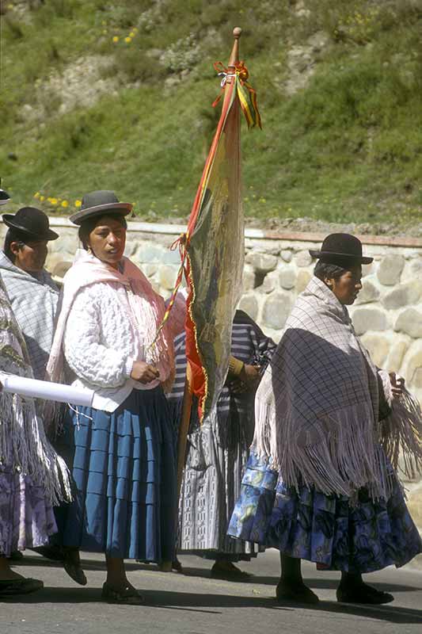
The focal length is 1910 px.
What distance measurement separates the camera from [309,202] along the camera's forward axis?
913 inches

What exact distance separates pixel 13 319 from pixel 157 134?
65.8 ft

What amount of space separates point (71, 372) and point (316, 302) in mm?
1676

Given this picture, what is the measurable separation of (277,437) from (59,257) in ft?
32.5

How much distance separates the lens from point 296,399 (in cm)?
1014

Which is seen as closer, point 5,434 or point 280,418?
point 5,434

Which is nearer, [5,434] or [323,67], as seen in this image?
[5,434]

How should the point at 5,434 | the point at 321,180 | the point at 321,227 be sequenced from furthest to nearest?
the point at 321,180 → the point at 321,227 → the point at 5,434

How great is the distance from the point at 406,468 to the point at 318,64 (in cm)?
2027

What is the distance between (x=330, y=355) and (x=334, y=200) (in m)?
13.2

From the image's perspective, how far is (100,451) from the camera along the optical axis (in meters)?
8.98

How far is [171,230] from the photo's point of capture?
18.8 metres

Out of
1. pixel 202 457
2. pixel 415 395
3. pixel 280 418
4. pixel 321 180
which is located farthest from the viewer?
pixel 321 180

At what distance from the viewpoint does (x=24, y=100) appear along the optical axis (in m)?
34.1

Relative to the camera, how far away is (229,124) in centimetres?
890

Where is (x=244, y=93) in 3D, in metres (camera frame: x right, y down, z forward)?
(0.15, -1.04, 8.87)

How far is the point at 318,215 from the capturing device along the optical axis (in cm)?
2187

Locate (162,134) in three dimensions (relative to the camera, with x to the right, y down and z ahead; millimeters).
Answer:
(-730, -2758, 28916)

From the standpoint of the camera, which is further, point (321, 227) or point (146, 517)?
point (321, 227)

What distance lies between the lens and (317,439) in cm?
1002

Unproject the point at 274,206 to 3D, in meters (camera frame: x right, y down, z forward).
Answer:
(0.76, -1.32, 22.86)

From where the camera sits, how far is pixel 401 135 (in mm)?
26509

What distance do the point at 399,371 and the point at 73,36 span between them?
2132 centimetres
